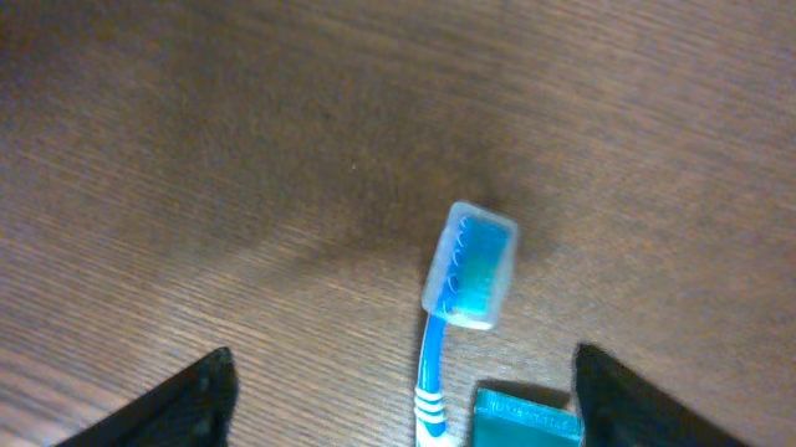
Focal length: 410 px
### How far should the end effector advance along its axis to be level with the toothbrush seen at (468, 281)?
Still 3.4 centimeters.

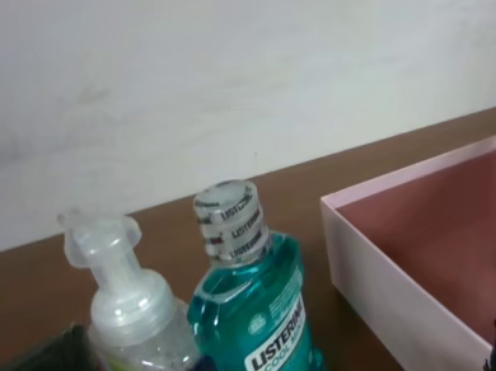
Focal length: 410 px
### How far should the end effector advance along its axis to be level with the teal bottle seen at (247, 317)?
Still 8.3 centimeters.

